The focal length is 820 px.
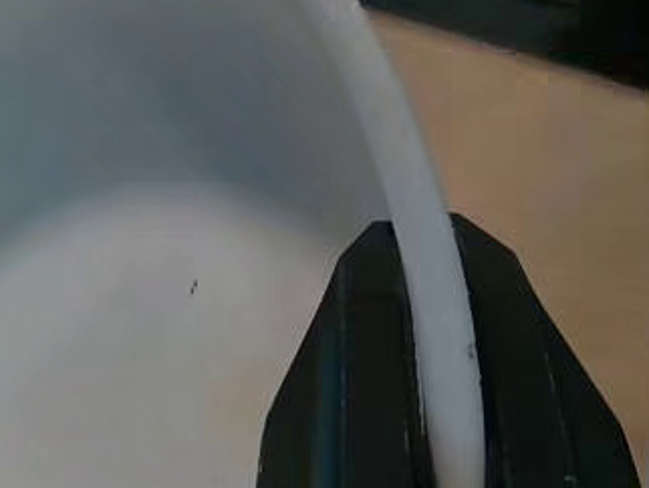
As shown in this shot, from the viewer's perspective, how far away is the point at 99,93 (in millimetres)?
129

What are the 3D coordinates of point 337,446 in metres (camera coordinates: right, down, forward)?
(0.001, 0.016, 0.067)

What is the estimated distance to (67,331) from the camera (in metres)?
0.138

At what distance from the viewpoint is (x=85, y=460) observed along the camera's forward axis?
133 mm

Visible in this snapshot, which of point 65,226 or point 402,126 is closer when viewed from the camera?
point 402,126

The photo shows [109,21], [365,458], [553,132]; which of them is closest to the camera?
[365,458]

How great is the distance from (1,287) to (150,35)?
5.7 cm

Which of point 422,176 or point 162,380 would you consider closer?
point 422,176

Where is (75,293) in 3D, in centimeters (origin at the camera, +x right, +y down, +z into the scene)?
(-4.1, 0.8, 13.8)

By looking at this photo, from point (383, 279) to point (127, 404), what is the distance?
6.5 centimetres

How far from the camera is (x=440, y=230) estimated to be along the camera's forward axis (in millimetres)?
74

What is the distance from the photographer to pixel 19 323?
5.63 inches

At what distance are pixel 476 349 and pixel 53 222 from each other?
0.298ft

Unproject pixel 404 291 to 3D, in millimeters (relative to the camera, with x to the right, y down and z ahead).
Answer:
(7, 4, 78)

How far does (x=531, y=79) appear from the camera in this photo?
322mm

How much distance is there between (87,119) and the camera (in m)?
0.133

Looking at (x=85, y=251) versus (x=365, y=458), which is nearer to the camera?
(x=365, y=458)

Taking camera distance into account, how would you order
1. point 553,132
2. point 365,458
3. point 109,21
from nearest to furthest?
point 365,458 < point 109,21 < point 553,132

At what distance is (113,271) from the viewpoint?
134 millimetres

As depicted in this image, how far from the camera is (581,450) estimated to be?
0.068 metres

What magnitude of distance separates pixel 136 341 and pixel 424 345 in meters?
0.070

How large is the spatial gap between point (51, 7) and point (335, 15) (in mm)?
65

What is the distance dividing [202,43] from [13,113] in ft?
0.152
